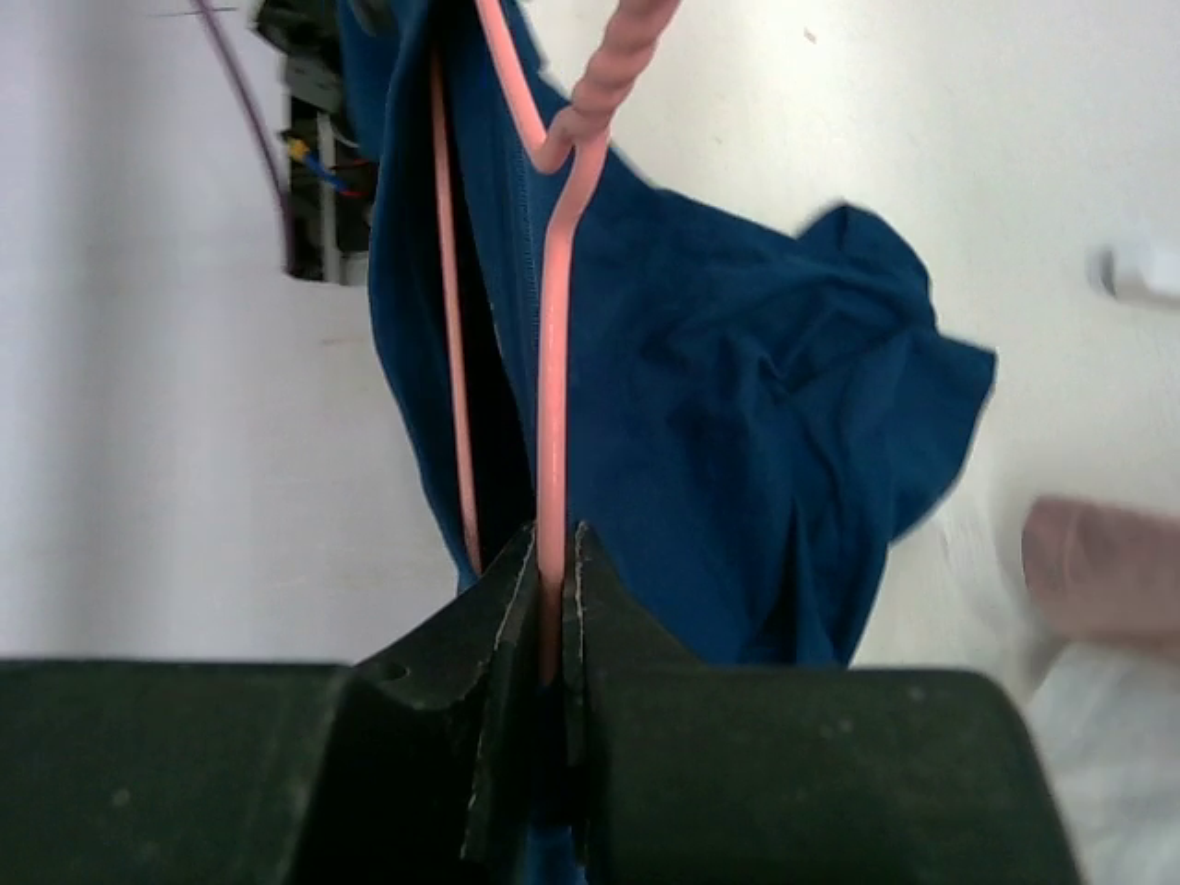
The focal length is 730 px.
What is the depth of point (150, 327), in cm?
48.4
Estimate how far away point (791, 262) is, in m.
0.440
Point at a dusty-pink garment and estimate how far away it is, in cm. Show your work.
Position in the image: (1099, 561)
Opposite edges: (1101, 504), (1101, 638)
Span in pixels = 638 - 504 = 134 px
Physical span: about 6.6 cm
Distance = focal length * physical span / span in pixels = 730 * 6.6 / 134 = 36.0 cm
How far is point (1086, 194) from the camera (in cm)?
47.0
